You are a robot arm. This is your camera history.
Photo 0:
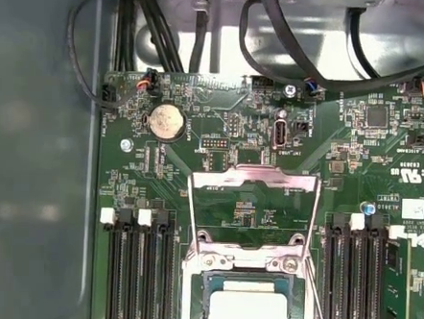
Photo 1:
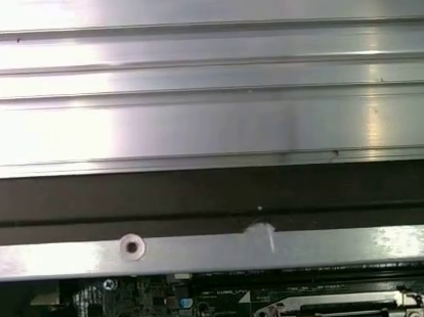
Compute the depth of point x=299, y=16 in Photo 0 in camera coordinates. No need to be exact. ~24 centimetres
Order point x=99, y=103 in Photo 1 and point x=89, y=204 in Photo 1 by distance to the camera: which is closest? point x=89, y=204 in Photo 1
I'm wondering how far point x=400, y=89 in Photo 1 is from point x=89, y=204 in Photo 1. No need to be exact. ~23 centimetres
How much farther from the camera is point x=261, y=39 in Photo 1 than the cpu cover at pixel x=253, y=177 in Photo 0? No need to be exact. 3 centimetres
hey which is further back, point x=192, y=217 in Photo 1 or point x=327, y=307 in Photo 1 point x=327, y=307 in Photo 1
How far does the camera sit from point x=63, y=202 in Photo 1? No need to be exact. ~7 centimetres
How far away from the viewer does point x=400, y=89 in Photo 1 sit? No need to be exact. ~25 centimetres
